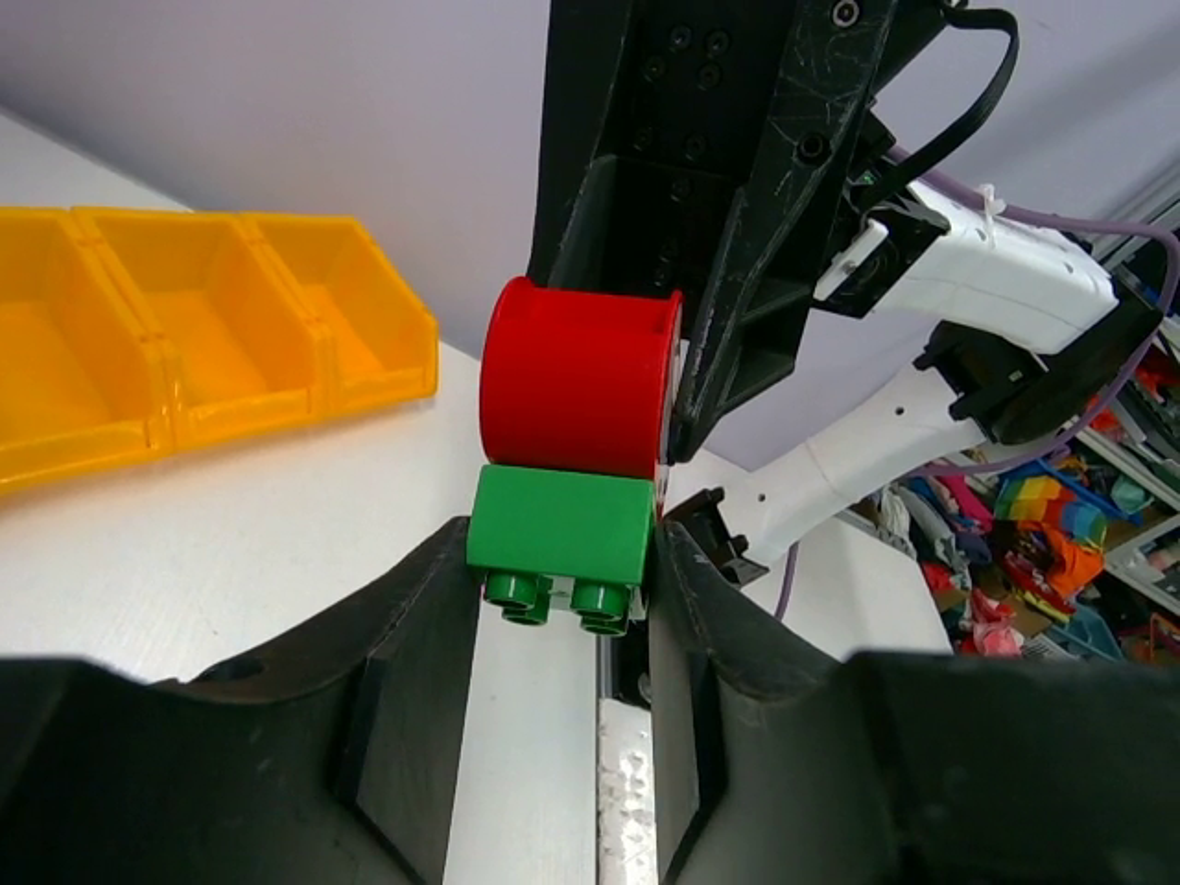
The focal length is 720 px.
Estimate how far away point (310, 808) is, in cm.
6.1
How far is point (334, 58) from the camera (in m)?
0.62
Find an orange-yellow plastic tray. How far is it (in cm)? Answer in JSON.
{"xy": [161, 332], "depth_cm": 45.7}
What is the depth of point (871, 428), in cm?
51.8
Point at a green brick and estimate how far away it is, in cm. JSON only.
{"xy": [563, 524], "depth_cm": 12.6}
